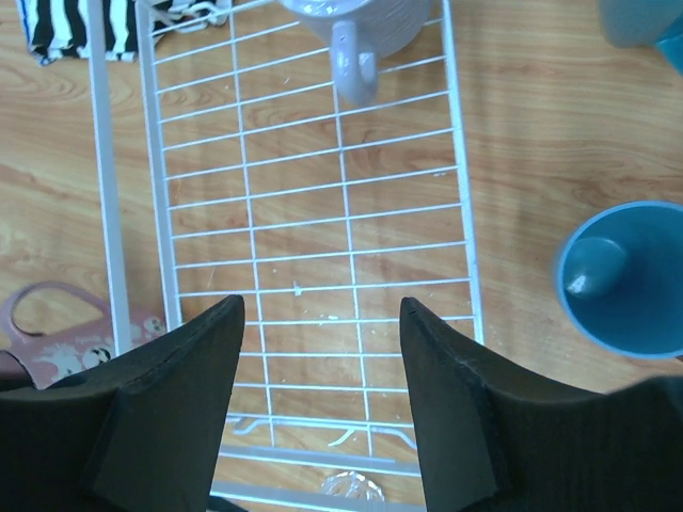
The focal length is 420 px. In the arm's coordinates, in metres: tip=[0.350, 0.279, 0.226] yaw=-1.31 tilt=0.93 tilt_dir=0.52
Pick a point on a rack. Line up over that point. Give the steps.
Rack: at (310, 213)
Spot straight below the gripper: (412, 282)
Error right in the picture ≈ -0.091 m
Error up in the picture ≈ 0.061 m
Picture right, in the arm's axes = (cos(yaw), sin(yaw)) = (cos(-1.31), sin(-1.31)) = (0.258, -0.966)
Picture up, in the arm's axes = (-sin(yaw), cos(yaw)) = (0.966, 0.258)
Move = error right * picture right + error up * picture up = -0.091 * (0.258, -0.966) + 0.061 * (0.966, 0.258) = (0.035, 0.104) m
Goal = tip + move = (0.350, 0.279) + (0.035, 0.104) = (0.385, 0.383) m
Length of the move = sqrt(0.035^2 + 0.104^2) = 0.110 m
Lined up before moving (within 0.02 m)? 0.110 >= 0.02, so no
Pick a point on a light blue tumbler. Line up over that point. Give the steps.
Light blue tumbler: at (630, 277)
Spot straight below the gripper: (412, 282)
Error right in the picture ≈ 0.154 m
Error up in the picture ≈ 0.007 m
Picture right, in the arm's axes = (cos(yaw), sin(yaw)) = (cos(-1.31), sin(-1.31)) = (0.258, -0.966)
Picture up, in the arm's axes = (-sin(yaw), cos(yaw)) = (0.966, 0.258)
Move = error right * picture right + error up * picture up = 0.154 * (0.258, -0.966) + 0.007 * (0.966, 0.258) = (0.046, -0.147) m
Goal = tip + move = (0.350, 0.279) + (0.046, -0.147) = (0.396, 0.132) m
Length of the move = sqrt(0.046^2 + (-0.147)^2) = 0.154 m
Lined up before moving (within 0.02 m)? 0.154 >= 0.02, so no
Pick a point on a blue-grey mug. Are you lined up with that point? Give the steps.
Blue-grey mug: at (640, 21)
Spot straight below the gripper: (412, 282)
Error right in the picture ≈ 0.145 m
Error up in the picture ≈ 0.159 m
Picture right, in the arm's axes = (cos(yaw), sin(yaw)) = (cos(-1.31), sin(-1.31)) = (0.258, -0.966)
Picture up, in the arm's axes = (-sin(yaw), cos(yaw)) = (0.966, 0.258)
Move = error right * picture right + error up * picture up = 0.145 * (0.258, -0.966) + 0.159 * (0.966, 0.258) = (0.191, -0.099) m
Goal = tip + move = (0.350, 0.279) + (0.191, -0.099) = (0.541, 0.180) m
Length of the move = sqrt(0.191^2 + (-0.099)^2) = 0.215 m
Lined up (within 0.02 m)? 0.215 >= 0.02, so no
